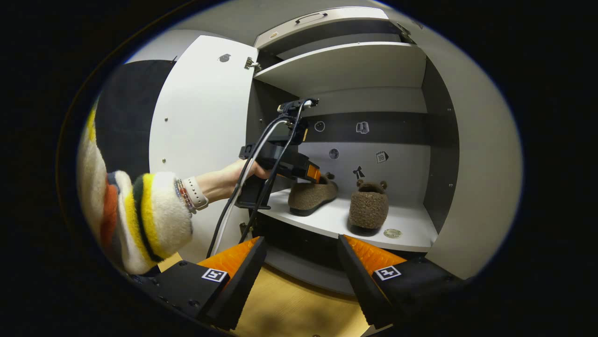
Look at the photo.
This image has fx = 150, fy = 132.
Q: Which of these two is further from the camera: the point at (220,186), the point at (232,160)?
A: point at (232,160)
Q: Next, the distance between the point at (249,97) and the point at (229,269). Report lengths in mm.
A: 461
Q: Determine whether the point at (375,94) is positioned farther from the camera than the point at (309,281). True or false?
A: True.
